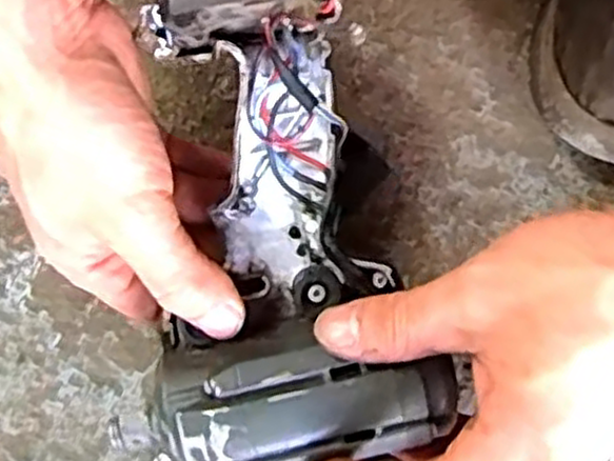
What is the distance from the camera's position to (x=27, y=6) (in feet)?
0.87

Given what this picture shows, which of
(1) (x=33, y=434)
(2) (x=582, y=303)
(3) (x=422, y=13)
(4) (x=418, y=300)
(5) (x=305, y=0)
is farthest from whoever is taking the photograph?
(3) (x=422, y=13)

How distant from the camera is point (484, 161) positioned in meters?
0.40

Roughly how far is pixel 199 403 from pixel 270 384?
0.03 meters

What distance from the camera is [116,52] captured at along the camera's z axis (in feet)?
0.97

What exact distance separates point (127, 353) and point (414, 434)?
14.3 centimetres

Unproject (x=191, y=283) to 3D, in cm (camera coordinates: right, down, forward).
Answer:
(-4.2, 1.9, 29.3)

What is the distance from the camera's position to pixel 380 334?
0.944 feet

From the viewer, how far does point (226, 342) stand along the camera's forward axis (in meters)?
0.32

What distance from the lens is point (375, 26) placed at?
1.338 ft

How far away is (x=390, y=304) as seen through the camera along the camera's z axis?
0.947 feet

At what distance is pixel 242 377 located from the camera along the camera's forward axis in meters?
0.30

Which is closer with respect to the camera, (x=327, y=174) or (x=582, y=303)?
(x=582, y=303)

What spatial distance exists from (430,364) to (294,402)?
5.2cm

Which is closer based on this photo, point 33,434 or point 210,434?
point 210,434

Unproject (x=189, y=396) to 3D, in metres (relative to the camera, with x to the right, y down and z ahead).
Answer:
(-0.045, 0.063, 0.305)

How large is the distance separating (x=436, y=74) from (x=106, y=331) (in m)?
0.20

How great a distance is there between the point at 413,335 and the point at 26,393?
0.629ft

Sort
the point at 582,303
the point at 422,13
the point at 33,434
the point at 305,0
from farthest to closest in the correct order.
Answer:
the point at 422,13, the point at 33,434, the point at 305,0, the point at 582,303

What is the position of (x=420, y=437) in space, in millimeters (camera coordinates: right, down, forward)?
(43, 78, 308)

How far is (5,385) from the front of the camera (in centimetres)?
37.0

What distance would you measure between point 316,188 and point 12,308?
0.16 metres

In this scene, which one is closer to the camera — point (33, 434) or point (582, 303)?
point (582, 303)
